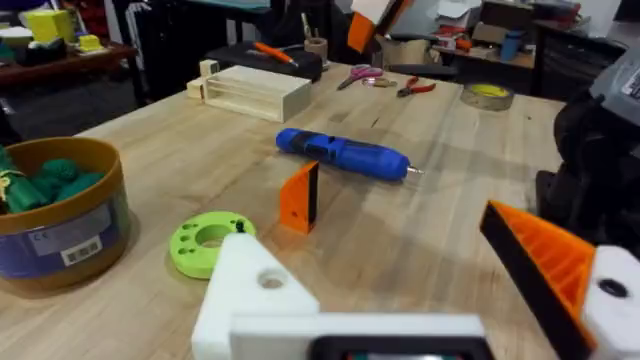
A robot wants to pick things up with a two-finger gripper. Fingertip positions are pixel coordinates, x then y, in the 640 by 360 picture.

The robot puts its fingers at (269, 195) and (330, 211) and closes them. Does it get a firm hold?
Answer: No

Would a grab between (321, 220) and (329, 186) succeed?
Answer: No

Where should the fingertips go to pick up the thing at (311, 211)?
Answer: [[271, 185], [326, 194]]

